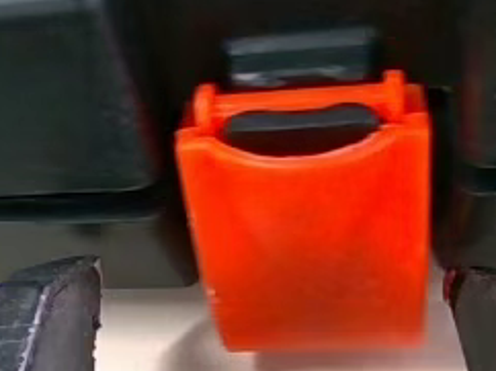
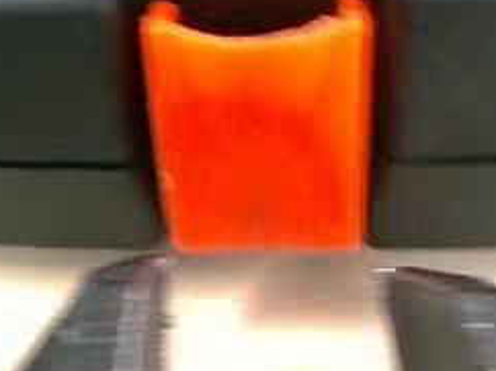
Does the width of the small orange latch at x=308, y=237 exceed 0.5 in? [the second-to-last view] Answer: yes
